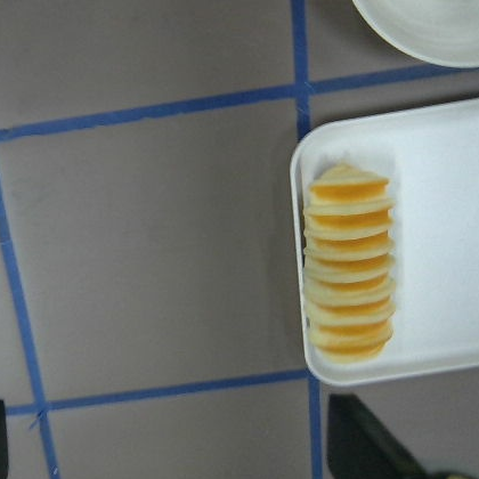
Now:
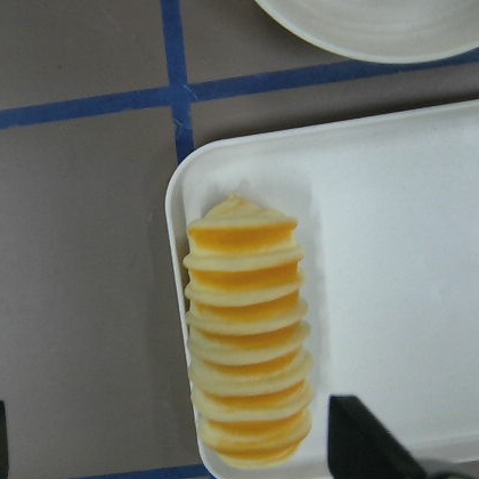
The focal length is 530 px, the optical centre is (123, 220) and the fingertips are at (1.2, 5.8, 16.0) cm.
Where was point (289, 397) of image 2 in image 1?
[380, 307]
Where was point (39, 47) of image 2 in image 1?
[201, 56]
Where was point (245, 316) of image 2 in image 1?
[352, 247]
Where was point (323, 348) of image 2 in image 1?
[400, 276]
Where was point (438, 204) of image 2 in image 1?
out of view
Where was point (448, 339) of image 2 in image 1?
out of view
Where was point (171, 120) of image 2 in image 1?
[295, 108]
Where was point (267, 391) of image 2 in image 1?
[365, 302]
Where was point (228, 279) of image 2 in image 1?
[341, 221]
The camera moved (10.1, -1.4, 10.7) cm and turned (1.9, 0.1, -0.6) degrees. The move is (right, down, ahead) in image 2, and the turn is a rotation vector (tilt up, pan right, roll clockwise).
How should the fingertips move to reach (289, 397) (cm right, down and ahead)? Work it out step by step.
In image 1: (380, 307)
Lens distortion: small
Without the rotation = (380, 307) rotated by (-1.9, -0.1, 0.6) degrees = (379, 328)
Shift in x = 379 − 289 = 90 px
Pixels from centre = 379 − 123 = 256 px
Depth = (focal length × move right − pixels from centre × move ahead) / shift = (530 × 10.1 − 256 × 10.7) / 90 = (5353 − 2739.2) / 90 = 2613.8 / 90 = 29.0 cm
Right of the camera = (x − centre x) × depth / focal length = (289 − 123) × 29.0 / 530 = 9.1 cm
Down from the camera = (y − centre y) × depth / focal length = (397 − 220) × 29.0 / 530 = 9.7 cm
Offset = (right, down, depth) − fingertips = (9.1, 9.7, 29.0) − (1.2, 5.8, 16.0) = (7.9, 3.9, 13.0) cm
Is that point where the fingertips would close? no
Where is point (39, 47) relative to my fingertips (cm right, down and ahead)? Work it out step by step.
In image 1: (201, 56)
Lens distortion: small
Without the rotation = (201, 56) rotated by (-1.9, -0.1, 0.6) degrees = (201, 76)
Shift in x = 201 − 39 = 162 px
Pixels from centre = 201 − 123 = 78 px
Depth = (focal length × move right − pixels from centre × move ahead) / shift = (530 × 10.1 − 78 × 10.7) / 162 = (5353 − 834.6) / 162 = 4518.4 / 162 = 27.9 cm
Right of the camera = (x − centre x) × depth / focal length = (39 − 123) × 27.9 / 530 = -4.4 cm
Down from the camera = (y − centre y) × depth / focal length = (47 − 220) × 27.9 / 530 = -9.1 cm
Offset = (right, down, depth) − fingertips = (-4.4, -9.1, 27.9) − (1.2, 5.8, 16.0) = (-5.6, -14.9, 11.9) cm
Is that point where the fingertips would close? no
